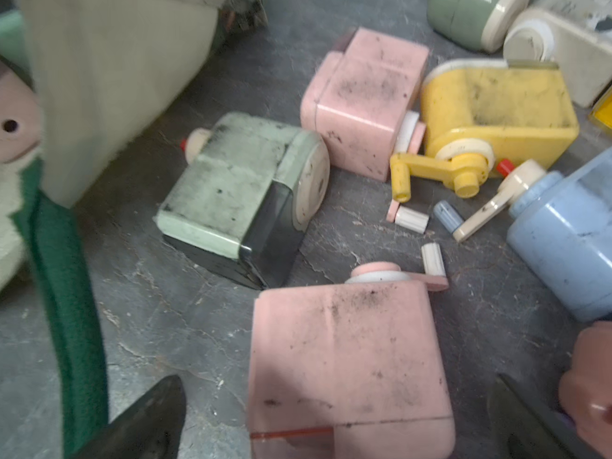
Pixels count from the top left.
Checking alignment with the pale green sharpener located at (241, 204): does the arm go left or right? Left.
Verify: TCP axis passes within 7 mm of the pink pencil sharpener located at (350, 404). Return a boolean. False
Along the approach axis, how far is the pink pencil sharpener located at (350, 404) ahead of the jaws, in millimeters? Around 12 mm.
The pale green sharpener located at (241, 204): still ahead of the fingertips after they advance 30 mm in the direction they face? Return a boolean. True
